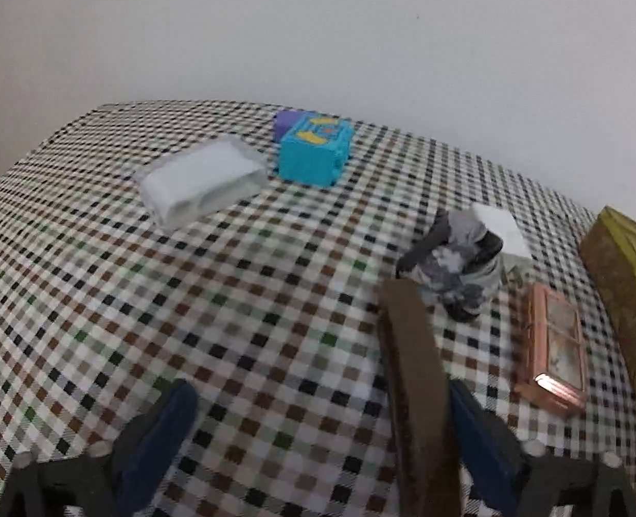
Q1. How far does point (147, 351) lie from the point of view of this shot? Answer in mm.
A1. In camera coordinates, point (147, 351) has a depth of 119 millimetres.

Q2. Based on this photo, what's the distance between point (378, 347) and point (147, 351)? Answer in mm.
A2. A straight line from point (378, 347) to point (147, 351) would be 103 millimetres long.

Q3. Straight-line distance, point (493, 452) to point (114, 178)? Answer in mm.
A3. In the real scene, point (493, 452) and point (114, 178) are separated by 292 millimetres, point to point.

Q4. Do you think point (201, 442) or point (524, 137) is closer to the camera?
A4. Of point (201, 442) and point (524, 137), the lower depth value goes to point (201, 442).

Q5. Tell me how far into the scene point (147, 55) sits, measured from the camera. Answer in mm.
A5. The distance from the camera to point (147, 55) is 349 millimetres.

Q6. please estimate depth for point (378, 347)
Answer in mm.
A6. Along the camera's viewing axis, point (378, 347) is 134 millimetres out.

